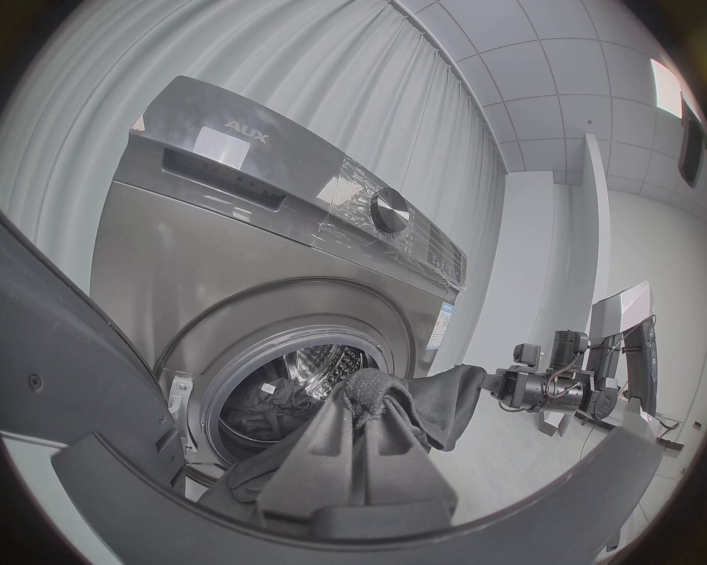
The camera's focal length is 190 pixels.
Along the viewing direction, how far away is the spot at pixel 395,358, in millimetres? About 346 millimetres.
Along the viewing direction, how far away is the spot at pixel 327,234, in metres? The spot at pixel 327,234 sits about 0.206 metres away.
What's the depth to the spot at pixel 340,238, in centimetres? 21.5 centimetres, roughly.
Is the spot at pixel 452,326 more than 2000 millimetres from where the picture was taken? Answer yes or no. No.
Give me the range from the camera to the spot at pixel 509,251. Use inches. The camera is 80.5 inches from the spot at pixel 509,251.
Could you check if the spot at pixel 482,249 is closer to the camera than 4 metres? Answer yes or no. Yes.
